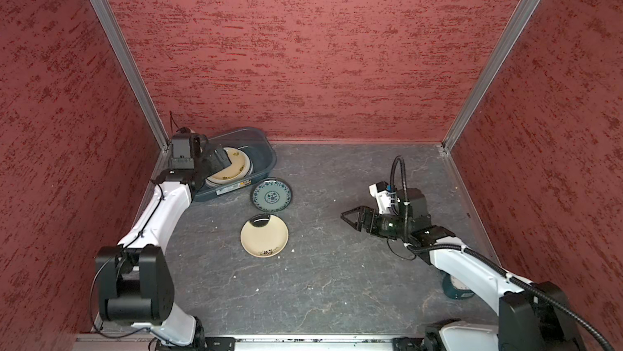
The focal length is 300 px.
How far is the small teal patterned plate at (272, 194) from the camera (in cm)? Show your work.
Actual size ≈ 15.1 cm
Edge pixels: (253, 185), (290, 203)
Size in the image = √((290 − 253)² + (203 − 185)²) = 41 px
Distance from the camera = focal length × actual size ÷ size in the image = 300 × 15.1 ÷ 41 = 110.5 cm
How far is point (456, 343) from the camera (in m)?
0.611
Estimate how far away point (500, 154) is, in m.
0.986
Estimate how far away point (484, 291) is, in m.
0.499
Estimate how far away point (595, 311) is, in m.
0.663
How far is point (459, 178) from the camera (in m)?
1.209
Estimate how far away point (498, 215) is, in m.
0.992
